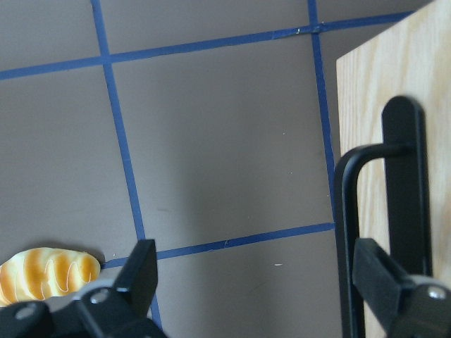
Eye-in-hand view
Operator: Move the jaws to point at the toy bread roll: how far each way? Use a full sentence.
Robot: The gripper is lined up with the toy bread roll once it moves 22.6 cm to the left and 11.8 cm down.
Operator: 9 cm forward along the gripper axis — would that still leave it short of the toy bread roll?
Robot: yes
